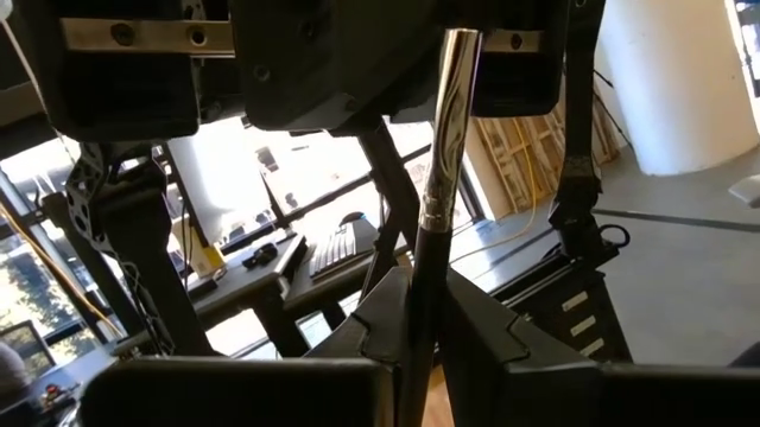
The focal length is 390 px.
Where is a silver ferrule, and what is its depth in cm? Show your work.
Pixel: (460, 52)
Edges: (432, 230), (464, 28)
Size in pixels = sqrt((464 - 432)**2 + (230 - 28)**2) = 205 px
Actual size ~ 4.1 cm
Distance from the camera = focal length * actual size / size in pixels = 390 * 4.1 / 205 = 7.8 cm
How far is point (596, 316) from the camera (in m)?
0.592
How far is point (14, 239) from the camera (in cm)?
268.6
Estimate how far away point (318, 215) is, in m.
3.148
